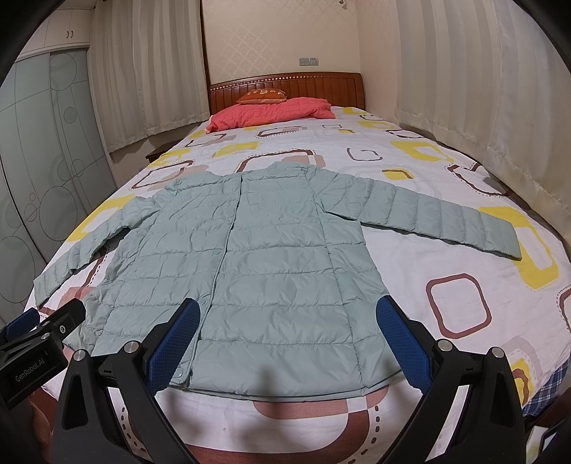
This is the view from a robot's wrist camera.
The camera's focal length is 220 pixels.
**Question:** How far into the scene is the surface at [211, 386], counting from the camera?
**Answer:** It's 154 mm away.

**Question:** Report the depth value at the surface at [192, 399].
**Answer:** Somewhere near 151 mm.

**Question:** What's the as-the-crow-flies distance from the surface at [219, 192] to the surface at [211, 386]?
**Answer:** Best guess: 410 mm.

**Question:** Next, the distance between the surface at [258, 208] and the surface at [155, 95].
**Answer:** About 1966 mm.

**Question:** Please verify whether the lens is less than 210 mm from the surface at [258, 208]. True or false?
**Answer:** False.

